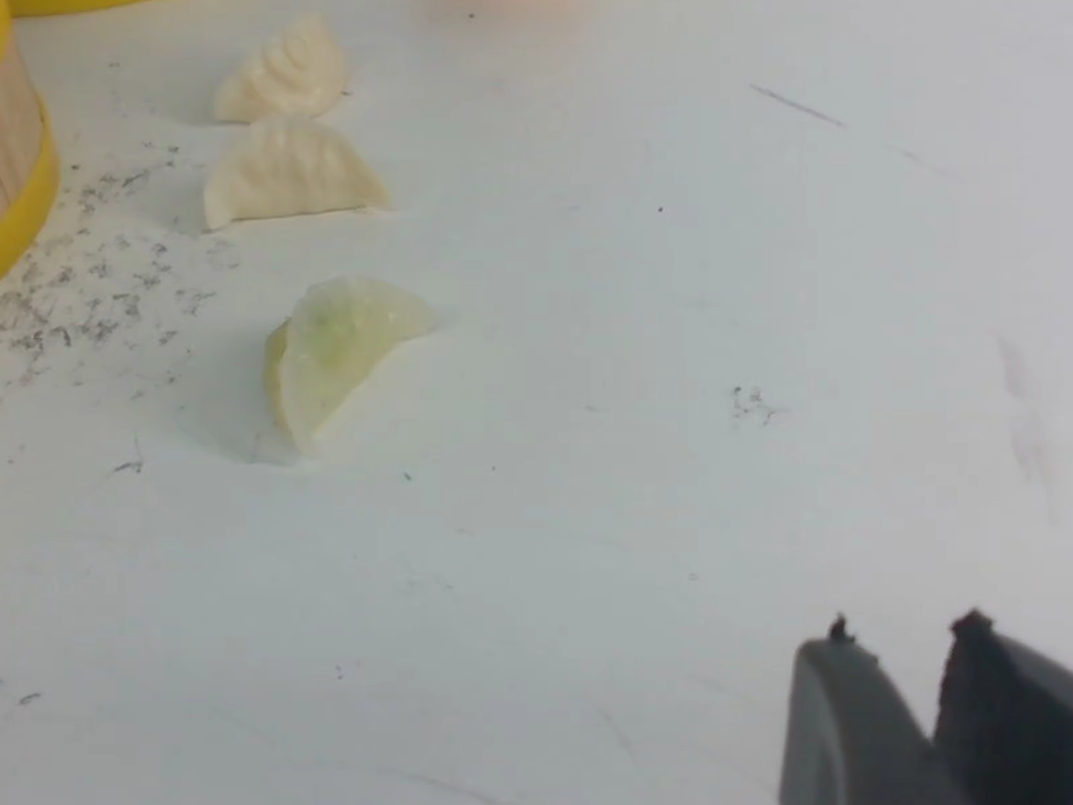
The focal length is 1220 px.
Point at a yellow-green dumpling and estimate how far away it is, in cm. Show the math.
Location: (330, 343)
Edges: (271, 409), (394, 286)
Apparent size = √((394 − 271)² + (409 − 286)²) = 174 px
Actual size ≈ 4.7 cm
Distance from the camera = focal length × actual size ÷ apparent size = 1220 × 4.7 ÷ 174 = 33.0 cm
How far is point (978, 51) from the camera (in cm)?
41.3
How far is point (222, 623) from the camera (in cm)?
27.3
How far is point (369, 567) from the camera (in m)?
0.279
